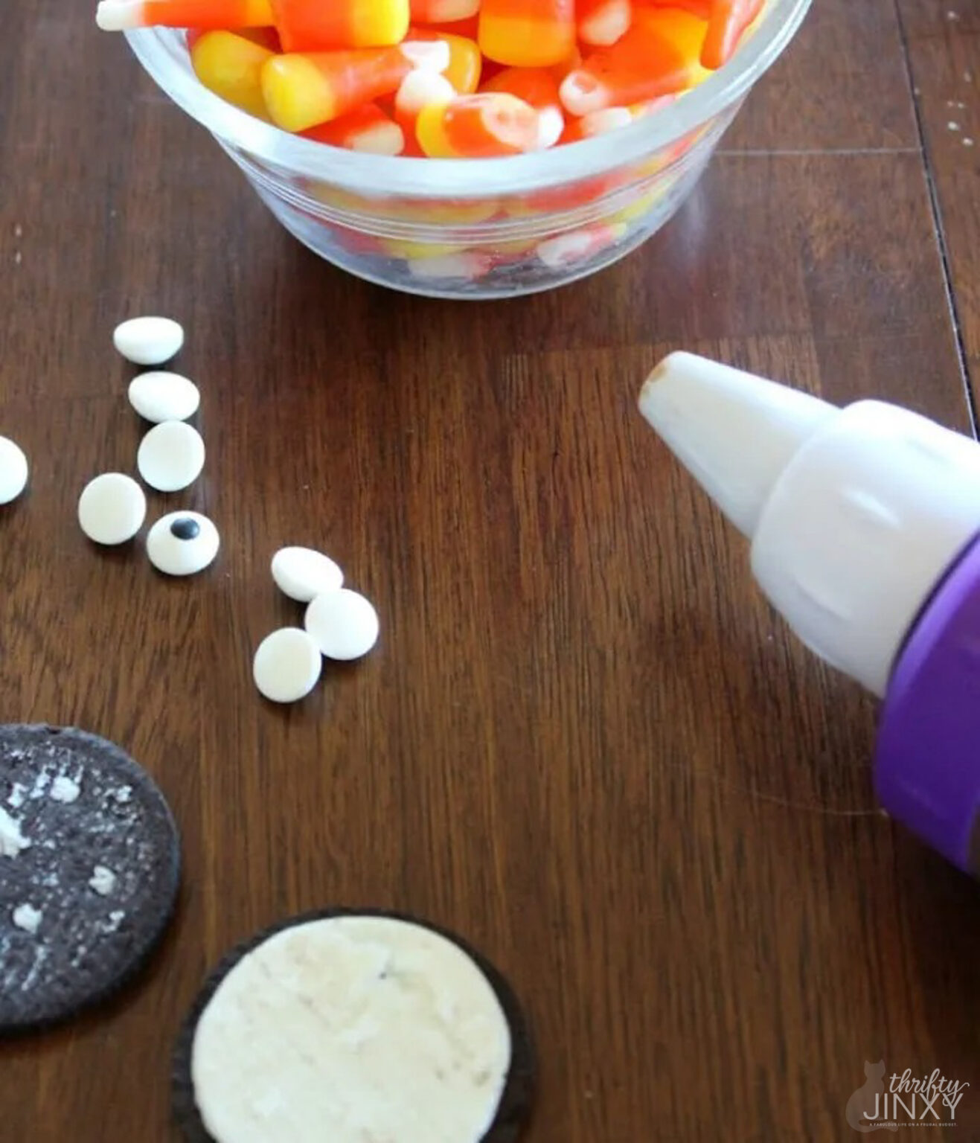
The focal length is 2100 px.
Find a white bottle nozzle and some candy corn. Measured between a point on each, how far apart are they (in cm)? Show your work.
White bottle nozzle: at (728, 428), depth: about 27.9 cm
Candy corn: at (340, 80), depth: about 28.9 cm
Gap in the image plane: about 7.1 cm
Depth gap = 28.9 - 27.9 = 1.0 cm
Distance = sqrt(gap in the image plane^2 + depth gap^2) = sqrt(7.1^2 + 1.0^2) = 7.2 cm
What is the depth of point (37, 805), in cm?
28.5
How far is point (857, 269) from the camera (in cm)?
32.1
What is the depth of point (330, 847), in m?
0.284
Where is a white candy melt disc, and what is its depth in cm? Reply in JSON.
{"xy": [111, 509], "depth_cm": 30.2}
